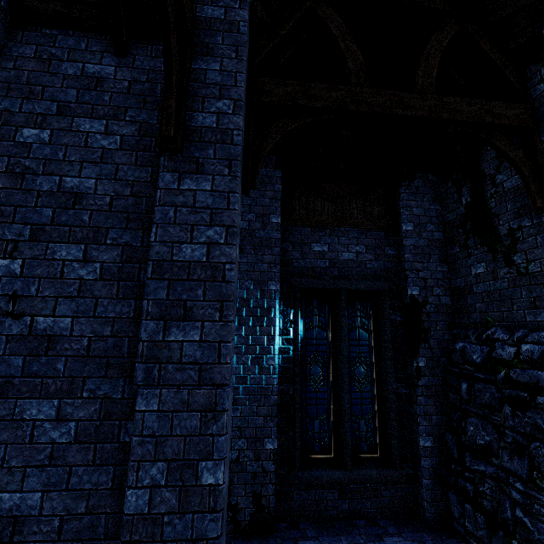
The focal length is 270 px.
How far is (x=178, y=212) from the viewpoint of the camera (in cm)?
270

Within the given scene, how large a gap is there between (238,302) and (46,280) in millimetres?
3274

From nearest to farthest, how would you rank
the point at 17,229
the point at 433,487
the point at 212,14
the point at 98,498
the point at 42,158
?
the point at 98,498, the point at 17,229, the point at 42,158, the point at 212,14, the point at 433,487

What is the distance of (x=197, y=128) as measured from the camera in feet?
9.54

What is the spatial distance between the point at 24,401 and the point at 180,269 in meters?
1.86

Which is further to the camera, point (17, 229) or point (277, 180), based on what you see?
point (277, 180)

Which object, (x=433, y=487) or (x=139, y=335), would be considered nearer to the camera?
(x=139, y=335)

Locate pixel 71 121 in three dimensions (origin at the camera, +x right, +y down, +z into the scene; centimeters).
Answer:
(-229, -172, 311)

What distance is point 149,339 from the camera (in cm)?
243

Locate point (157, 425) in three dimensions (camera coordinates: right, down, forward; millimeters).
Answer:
(-963, 1292, 2291)

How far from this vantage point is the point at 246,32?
3.25 meters

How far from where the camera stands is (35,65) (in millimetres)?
3205

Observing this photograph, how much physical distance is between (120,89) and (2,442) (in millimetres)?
3824

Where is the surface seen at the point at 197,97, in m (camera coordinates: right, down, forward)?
(-0.82, -1.92, 2.99)

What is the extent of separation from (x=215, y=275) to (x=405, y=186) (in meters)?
5.75

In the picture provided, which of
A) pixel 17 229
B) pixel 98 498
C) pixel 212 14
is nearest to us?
pixel 98 498

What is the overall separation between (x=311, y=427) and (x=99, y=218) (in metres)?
5.50

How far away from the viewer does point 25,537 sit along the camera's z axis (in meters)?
2.29

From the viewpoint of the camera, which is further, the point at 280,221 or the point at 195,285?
the point at 280,221

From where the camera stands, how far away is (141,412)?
2.30 m

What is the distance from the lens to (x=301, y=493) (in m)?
5.20

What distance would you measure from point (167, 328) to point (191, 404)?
69cm

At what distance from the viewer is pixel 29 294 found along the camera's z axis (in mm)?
2686
